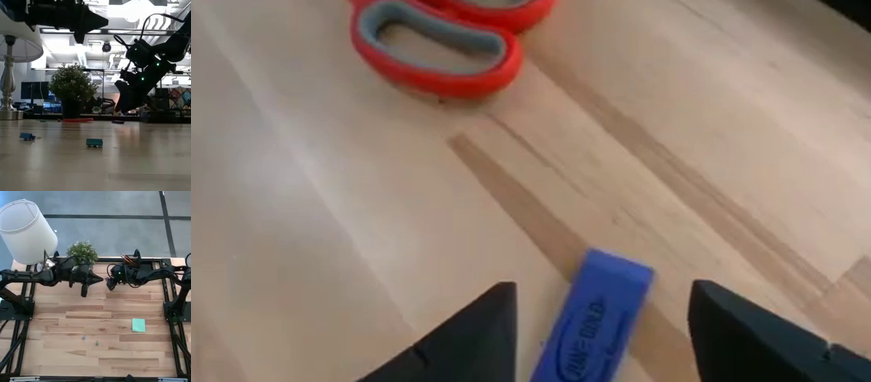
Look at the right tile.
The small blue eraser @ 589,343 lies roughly 33 mm from the fingertips.
